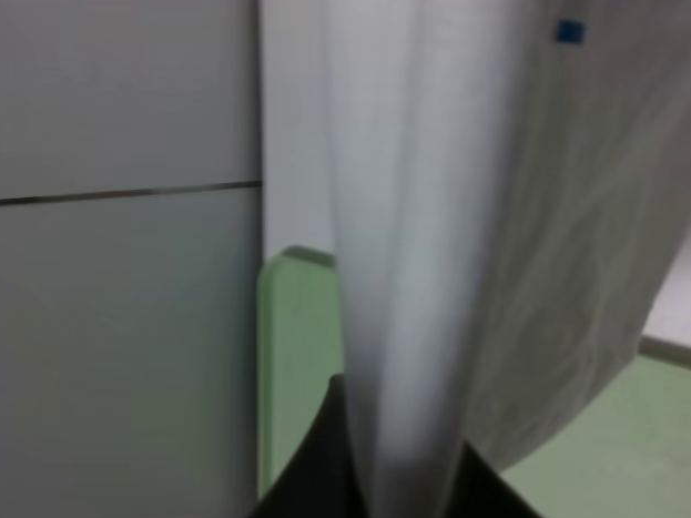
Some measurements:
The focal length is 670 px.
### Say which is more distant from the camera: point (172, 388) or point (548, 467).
point (172, 388)

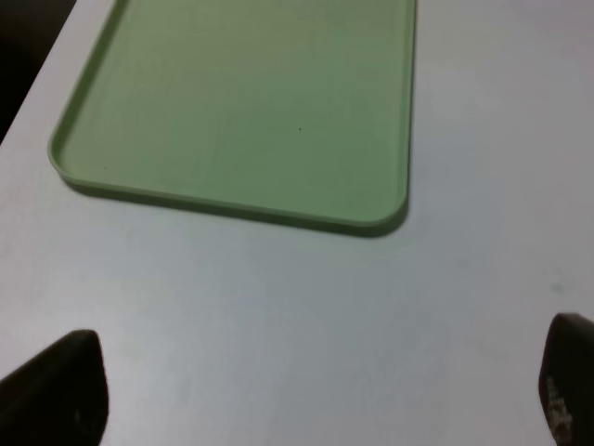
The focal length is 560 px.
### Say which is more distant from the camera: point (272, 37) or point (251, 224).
point (272, 37)

